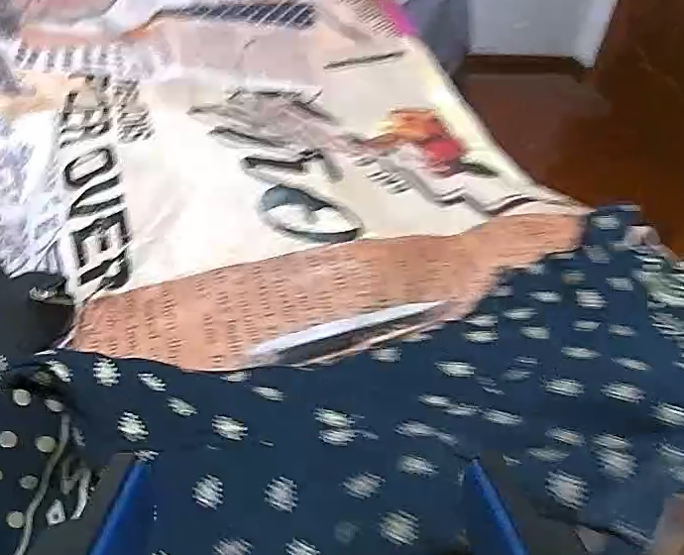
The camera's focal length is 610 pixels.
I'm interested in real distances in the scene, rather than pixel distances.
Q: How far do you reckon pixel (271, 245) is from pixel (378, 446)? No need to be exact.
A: Straight line: 16 centimeters.
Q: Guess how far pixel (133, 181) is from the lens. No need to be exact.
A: The camera is 37 centimeters from pixel (133, 181).
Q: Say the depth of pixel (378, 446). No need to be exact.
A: Looks like 23 centimeters.
